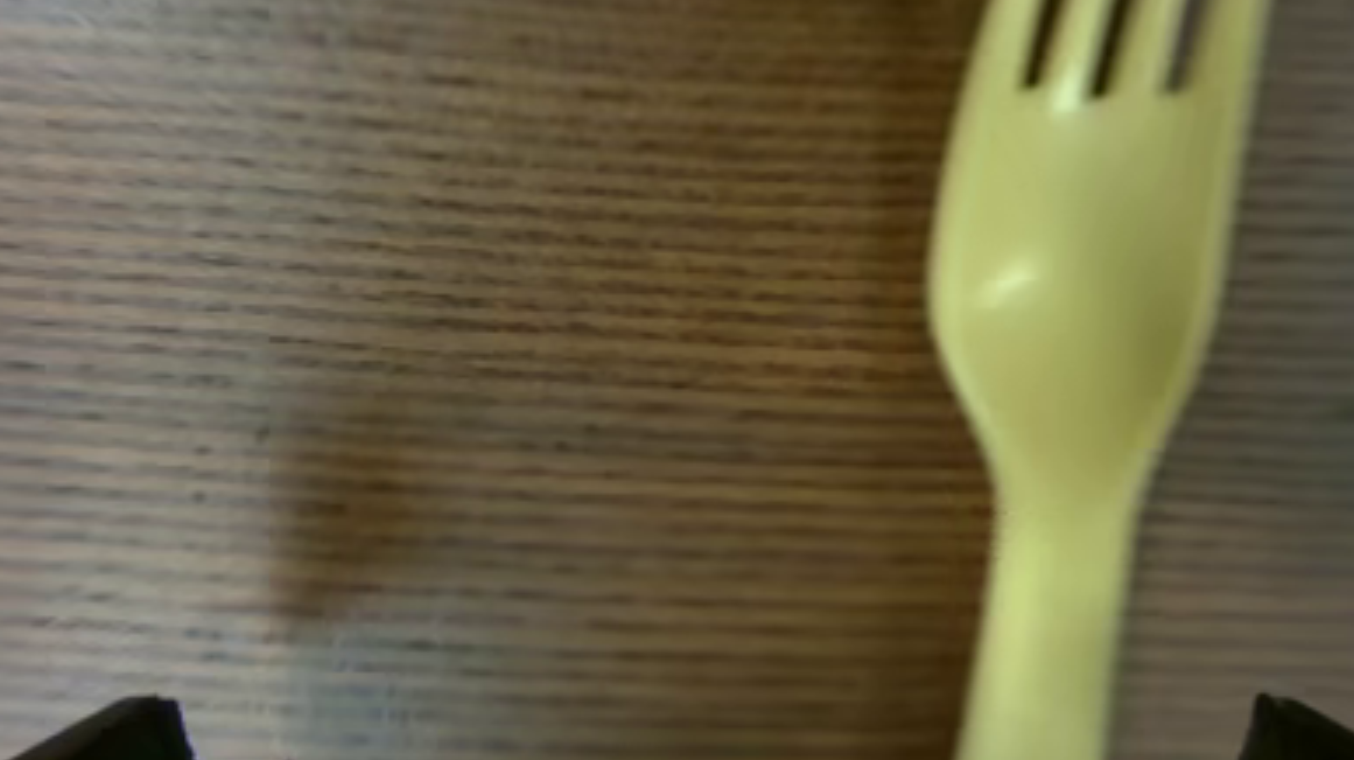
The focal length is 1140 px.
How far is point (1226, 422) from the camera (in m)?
0.112
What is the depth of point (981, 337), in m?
0.102
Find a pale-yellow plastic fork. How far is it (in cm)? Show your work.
Position in the image: (1093, 162)
Endpoints: (938, 347), (1186, 390)
Size in pixels = √((1186 - 938)² + (390 - 347)²) = 252 px
True size ≈ 2.4 cm
Depth = focal length × true size / size in pixels = 1140 × 2.4 / 252 = 10.9 cm
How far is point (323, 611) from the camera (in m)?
0.113
